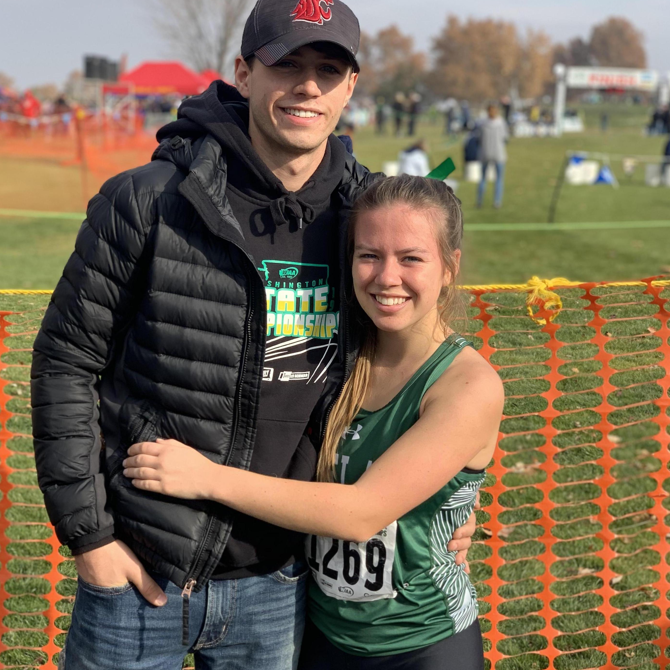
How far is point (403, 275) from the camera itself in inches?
80.1

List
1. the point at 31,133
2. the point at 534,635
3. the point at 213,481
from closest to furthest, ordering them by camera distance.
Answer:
1. the point at 213,481
2. the point at 534,635
3. the point at 31,133

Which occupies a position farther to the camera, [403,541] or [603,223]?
[603,223]

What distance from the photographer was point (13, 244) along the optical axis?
41.9 feet

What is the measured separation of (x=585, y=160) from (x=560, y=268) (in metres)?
17.4

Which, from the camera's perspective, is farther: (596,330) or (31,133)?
(31,133)

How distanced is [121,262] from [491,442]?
1040mm

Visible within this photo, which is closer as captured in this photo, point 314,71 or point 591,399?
point 314,71

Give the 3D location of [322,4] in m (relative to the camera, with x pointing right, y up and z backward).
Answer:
(-0.03, 0.84, -2.01)

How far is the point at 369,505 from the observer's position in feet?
6.22

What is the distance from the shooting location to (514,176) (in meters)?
24.9

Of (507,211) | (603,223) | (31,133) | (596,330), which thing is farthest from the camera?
(31,133)

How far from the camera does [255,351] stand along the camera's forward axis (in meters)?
2.02

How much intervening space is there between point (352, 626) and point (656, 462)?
12.6 ft

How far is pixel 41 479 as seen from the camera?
2.05 m

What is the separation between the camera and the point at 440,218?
2.07 m

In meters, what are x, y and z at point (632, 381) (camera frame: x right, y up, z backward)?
(1.25, -0.20, -3.36)

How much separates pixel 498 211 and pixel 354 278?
52.2 feet

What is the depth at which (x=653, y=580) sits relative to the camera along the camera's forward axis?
169 inches

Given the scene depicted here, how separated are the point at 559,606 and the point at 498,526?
3.25 feet

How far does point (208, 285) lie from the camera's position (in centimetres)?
199

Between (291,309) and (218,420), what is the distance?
0.35 metres

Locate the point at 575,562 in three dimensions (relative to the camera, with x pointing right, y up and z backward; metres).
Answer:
(1.33, -1.26, -4.41)
